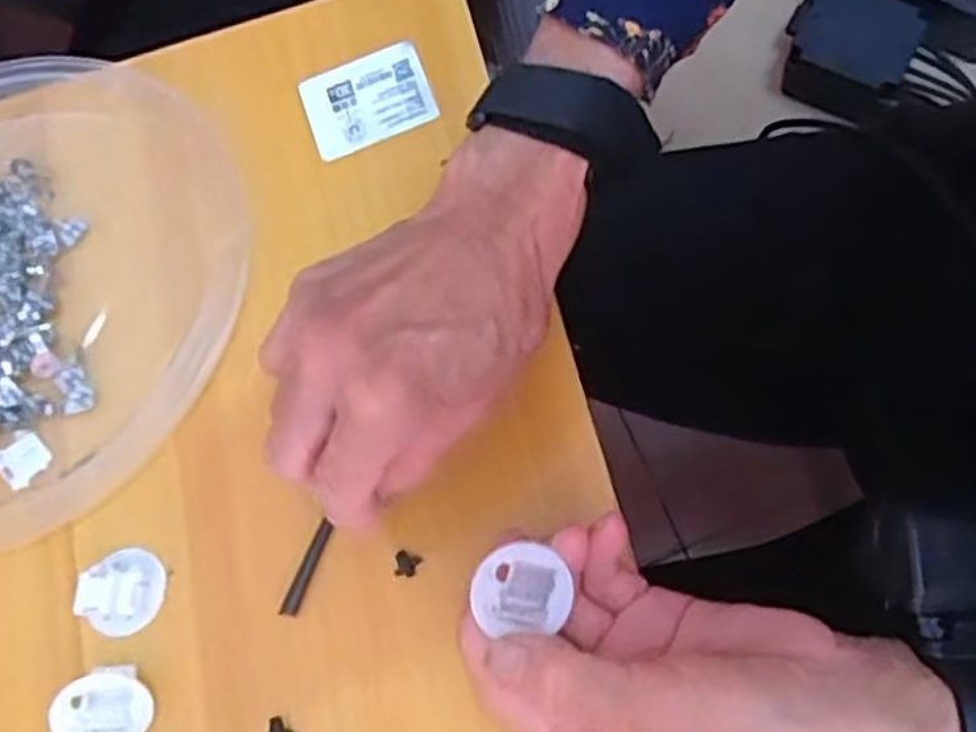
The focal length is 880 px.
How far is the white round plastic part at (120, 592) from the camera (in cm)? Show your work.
Endpoints: (74, 593), (166, 592)
Actual size ≈ 3.6 cm
Size in pixels = sqrt((166 - 74)^2 + (593 - 592)^2) = 92 px
Distance from the camera = focal length * actual size / size in pixels = 880 * 3.6 / 92 = 34.4 cm
